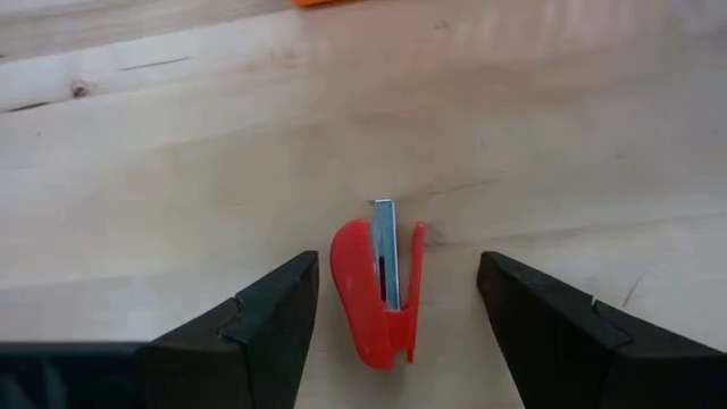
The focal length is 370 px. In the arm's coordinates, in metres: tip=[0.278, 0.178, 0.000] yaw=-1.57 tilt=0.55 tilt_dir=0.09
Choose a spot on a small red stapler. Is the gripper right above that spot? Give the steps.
Small red stapler: at (381, 290)
Going straight down, the gripper lands at: (400, 272)
Gap right in the image ≈ -0.005 m
Gap up in the image ≈ -0.005 m
Image right, in the arm's axes = (cos(yaw), sin(yaw)) = (cos(-1.57), sin(-1.57)) = (0.001, -1.000)
Image up, in the arm's axes = (-sin(yaw), cos(yaw)) = (1.000, 0.001)
Move = gap right * image right + gap up * image up = -0.005 * (0.001, -1.000) + (-0.005) * (1.000, 0.001) = (-0.005, 0.005) m
New position = tip + move = (0.278, 0.178) + (-0.005, 0.005) = (0.273, 0.183) m
Distance to move = sqrt((-0.005)^2 + 0.005^2) = 0.007 m
Lined up (within 0.02 m)? 0.007 < 0.02, so yes
